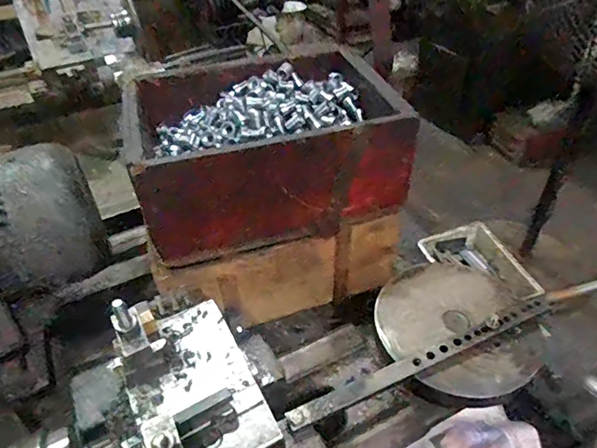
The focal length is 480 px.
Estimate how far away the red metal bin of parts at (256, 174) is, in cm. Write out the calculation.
Edges: (129, 176), (418, 116)
Real span: about 41.9 cm
Span in the image = sqrt((418 - 129)^2 + (176 - 116)^2) = 295 px
Depth = focal length * real span / span in the image = 480 * 41.9 / 295 = 68.2 cm
